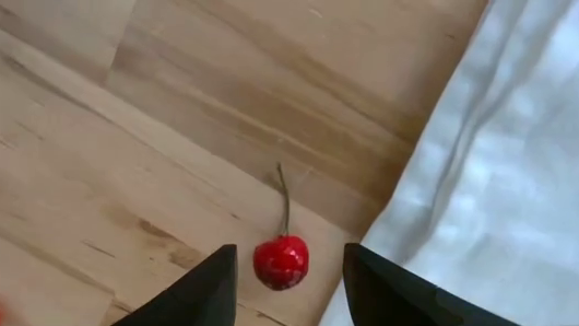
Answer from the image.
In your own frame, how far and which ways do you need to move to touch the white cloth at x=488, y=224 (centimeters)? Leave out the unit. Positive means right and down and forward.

(+7.3, -0.1, +2.2)

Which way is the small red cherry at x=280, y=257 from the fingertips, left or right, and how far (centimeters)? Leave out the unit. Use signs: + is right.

-0.3

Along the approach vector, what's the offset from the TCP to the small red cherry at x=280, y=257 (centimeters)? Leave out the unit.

3.1

